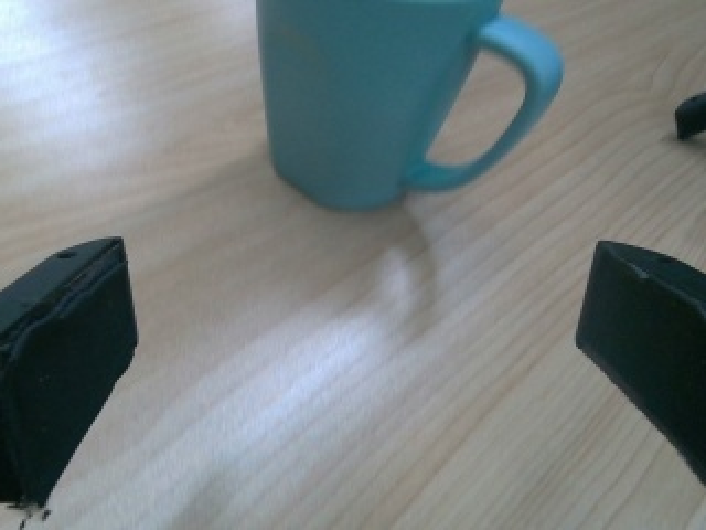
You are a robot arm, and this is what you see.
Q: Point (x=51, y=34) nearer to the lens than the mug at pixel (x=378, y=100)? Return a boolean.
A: False
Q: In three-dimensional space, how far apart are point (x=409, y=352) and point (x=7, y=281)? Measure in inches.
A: roughly 6.0 inches
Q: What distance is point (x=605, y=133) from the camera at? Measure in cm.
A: Around 28.7 centimetres.
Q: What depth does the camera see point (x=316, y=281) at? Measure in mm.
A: Estimated at 195 millimetres.
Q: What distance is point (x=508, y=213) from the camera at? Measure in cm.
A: Roughly 23.6 centimetres from the viewpoint.
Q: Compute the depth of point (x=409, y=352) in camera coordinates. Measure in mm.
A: The camera is 184 millimetres from point (x=409, y=352).
